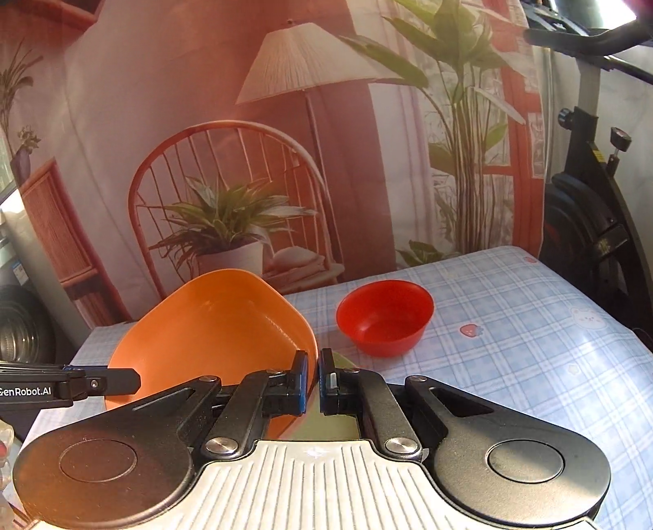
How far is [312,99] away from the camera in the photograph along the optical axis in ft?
1.486

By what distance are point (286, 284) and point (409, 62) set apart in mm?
510

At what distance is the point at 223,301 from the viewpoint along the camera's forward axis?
0.657 ft

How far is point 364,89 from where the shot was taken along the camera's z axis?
1.457ft

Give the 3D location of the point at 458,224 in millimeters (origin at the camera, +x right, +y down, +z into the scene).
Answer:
(309, -128, 587)

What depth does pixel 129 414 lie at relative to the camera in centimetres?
6.2

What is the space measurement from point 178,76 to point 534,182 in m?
0.754

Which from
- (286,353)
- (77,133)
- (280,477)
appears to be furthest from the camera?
(77,133)

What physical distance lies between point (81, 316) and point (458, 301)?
914 mm

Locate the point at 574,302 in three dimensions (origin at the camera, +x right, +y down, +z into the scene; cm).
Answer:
(38.7, 2.7, 32.7)

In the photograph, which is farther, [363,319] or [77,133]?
[77,133]

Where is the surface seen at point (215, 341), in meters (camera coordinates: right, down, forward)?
(-0.062, 0.037, 0.186)

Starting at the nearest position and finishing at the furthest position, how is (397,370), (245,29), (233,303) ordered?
(233,303) < (397,370) < (245,29)

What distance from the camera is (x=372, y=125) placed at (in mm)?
482

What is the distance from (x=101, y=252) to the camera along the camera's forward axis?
23.20 inches

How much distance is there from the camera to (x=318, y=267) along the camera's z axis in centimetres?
64.1

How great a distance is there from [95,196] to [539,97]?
979 millimetres

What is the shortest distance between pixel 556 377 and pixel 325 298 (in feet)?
1.194

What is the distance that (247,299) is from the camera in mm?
193

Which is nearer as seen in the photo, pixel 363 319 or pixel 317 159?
pixel 363 319

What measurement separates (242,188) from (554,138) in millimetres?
752

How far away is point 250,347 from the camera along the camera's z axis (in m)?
0.177

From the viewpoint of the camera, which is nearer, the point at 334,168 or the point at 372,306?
the point at 372,306
